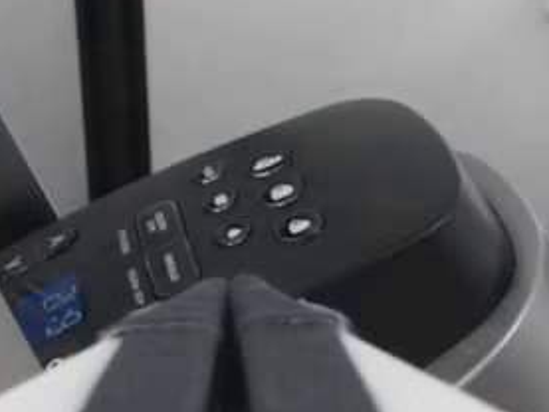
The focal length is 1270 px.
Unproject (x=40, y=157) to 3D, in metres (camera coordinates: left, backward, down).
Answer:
(0.090, -0.488, -0.019)

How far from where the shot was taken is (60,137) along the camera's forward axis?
49.1 centimetres

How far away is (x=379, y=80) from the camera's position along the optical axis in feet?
2.120

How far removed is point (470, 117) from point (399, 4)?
12.0 cm

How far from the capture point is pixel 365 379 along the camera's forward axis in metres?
0.088

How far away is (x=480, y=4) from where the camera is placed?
70.5cm

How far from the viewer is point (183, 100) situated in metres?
0.525

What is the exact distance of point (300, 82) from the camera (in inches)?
23.25

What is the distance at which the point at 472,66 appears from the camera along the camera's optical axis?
0.718 meters

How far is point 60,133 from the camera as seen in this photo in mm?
490

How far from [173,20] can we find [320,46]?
0.354ft

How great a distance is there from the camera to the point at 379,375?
90mm

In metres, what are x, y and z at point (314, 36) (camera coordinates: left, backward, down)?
(-0.018, -0.589, -0.078)

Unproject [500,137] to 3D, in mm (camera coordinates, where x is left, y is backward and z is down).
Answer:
(-137, -775, -41)
